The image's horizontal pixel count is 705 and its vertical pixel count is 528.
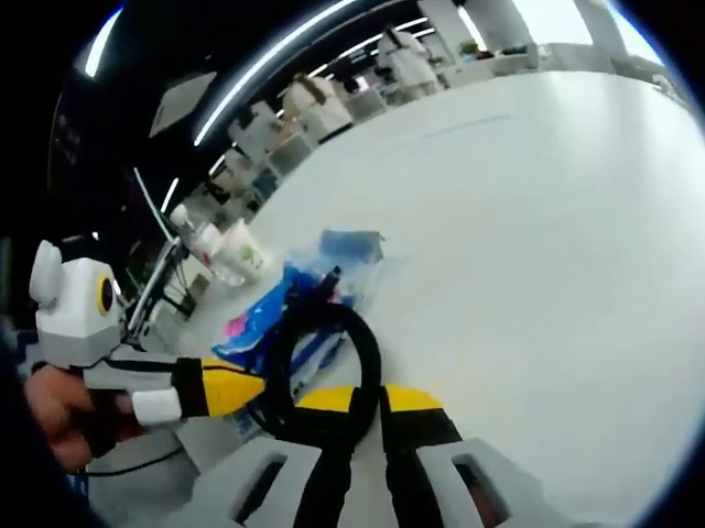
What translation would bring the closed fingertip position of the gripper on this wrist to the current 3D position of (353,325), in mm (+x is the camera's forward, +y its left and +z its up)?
(19, 18, 23)

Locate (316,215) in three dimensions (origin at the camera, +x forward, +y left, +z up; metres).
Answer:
(0.365, 0.075, 0.096)

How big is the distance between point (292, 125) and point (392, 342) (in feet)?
7.069

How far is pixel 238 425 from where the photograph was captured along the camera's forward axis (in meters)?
0.142

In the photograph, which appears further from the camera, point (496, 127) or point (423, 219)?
point (496, 127)

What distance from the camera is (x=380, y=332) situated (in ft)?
0.506

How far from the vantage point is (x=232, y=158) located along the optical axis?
8.929 ft

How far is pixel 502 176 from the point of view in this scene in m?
0.186

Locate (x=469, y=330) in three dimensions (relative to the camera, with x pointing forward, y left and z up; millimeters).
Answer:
(121, -61, -32)

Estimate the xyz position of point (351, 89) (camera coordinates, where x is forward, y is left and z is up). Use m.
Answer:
(2.009, 0.123, 2.074)

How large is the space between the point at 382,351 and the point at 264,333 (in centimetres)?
10.1

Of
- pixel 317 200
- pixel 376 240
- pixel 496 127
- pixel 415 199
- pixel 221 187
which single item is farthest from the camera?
pixel 221 187

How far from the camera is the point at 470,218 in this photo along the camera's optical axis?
17.6 cm

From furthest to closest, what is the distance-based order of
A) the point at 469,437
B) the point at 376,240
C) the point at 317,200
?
the point at 317,200 > the point at 376,240 > the point at 469,437

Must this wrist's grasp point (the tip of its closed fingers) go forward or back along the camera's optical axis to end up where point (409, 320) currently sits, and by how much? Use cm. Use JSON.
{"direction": "forward", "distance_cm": 2.1}

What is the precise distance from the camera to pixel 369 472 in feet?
0.304

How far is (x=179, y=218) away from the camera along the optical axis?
0.921ft

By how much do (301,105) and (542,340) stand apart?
2122mm

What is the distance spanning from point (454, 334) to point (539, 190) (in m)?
0.148

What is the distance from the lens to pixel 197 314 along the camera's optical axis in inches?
17.23

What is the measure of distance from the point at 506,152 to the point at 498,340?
0.739 feet

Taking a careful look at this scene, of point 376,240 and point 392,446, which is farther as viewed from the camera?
point 376,240

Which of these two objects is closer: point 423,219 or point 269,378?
point 269,378

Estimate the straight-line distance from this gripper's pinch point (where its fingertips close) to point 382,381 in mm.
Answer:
9

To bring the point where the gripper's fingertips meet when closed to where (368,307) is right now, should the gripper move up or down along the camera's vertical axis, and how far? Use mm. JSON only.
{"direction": "up", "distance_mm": 30}

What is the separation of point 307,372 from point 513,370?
13.0cm

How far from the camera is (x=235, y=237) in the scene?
284 mm
